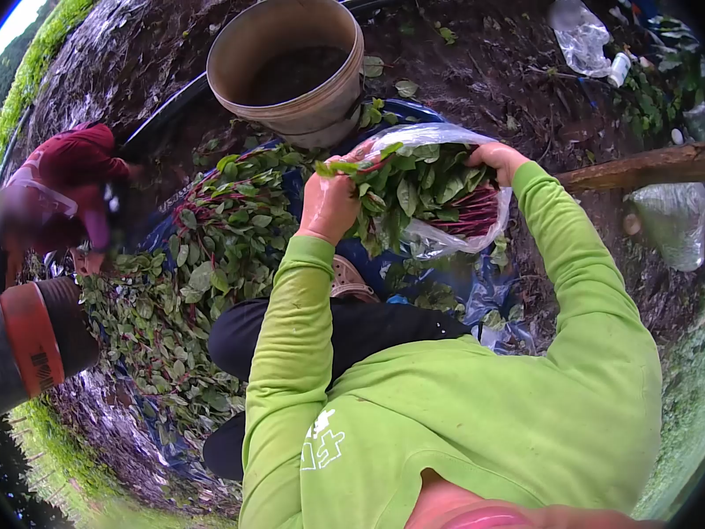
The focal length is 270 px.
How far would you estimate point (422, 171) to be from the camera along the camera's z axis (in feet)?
1.456

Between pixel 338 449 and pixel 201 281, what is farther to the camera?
pixel 201 281

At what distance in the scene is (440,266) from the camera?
0.757m

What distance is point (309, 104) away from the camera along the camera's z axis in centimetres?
39.9

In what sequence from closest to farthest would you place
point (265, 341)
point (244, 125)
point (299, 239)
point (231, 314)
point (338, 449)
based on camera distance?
point (338, 449) < point (265, 341) < point (299, 239) < point (231, 314) < point (244, 125)

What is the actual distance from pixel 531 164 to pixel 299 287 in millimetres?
397

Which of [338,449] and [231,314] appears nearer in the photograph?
[338,449]

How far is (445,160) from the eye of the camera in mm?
450

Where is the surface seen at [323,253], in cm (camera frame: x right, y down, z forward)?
(-3.7, -1.4, 33.7)

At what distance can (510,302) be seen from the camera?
0.758 meters

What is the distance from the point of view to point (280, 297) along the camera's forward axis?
1.069ft

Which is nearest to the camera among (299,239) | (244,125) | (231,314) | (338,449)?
(338,449)

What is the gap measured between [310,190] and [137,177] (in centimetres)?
83.4

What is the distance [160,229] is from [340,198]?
0.824m

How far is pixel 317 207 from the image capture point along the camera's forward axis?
1.128 feet

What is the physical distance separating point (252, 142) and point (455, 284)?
76.6cm

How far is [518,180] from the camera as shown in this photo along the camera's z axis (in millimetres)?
366

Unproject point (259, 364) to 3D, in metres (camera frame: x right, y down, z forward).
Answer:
(-0.110, 0.118, 0.292)

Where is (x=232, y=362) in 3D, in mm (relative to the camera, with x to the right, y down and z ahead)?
(-179, 148, 357)

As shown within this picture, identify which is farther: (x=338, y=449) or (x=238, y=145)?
(x=238, y=145)

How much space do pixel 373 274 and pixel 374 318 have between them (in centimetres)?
34.8

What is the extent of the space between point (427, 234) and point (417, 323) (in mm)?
164

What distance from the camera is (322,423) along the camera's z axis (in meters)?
0.254
